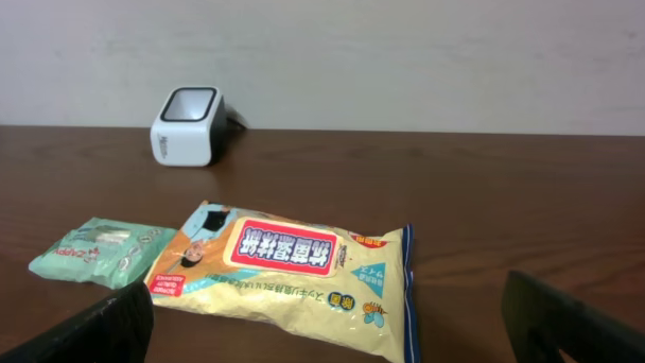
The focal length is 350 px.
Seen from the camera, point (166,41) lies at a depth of 0.545 metres.
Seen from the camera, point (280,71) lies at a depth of 0.556 metres.
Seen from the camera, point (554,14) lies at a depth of 0.483 metres.
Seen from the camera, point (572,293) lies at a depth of 0.292 metres.
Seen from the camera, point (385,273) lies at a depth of 0.261 metres.
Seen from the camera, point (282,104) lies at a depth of 0.585 metres.
